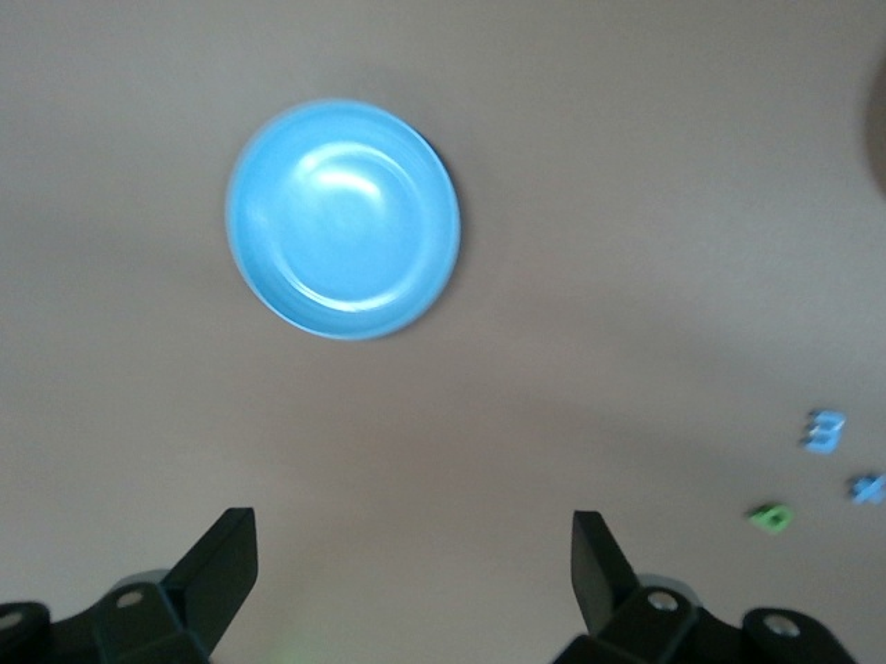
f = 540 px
| width (the blue plate) (cm) | 20.1 |
| the blue plate z distance from camera (cm) | 47.8 |
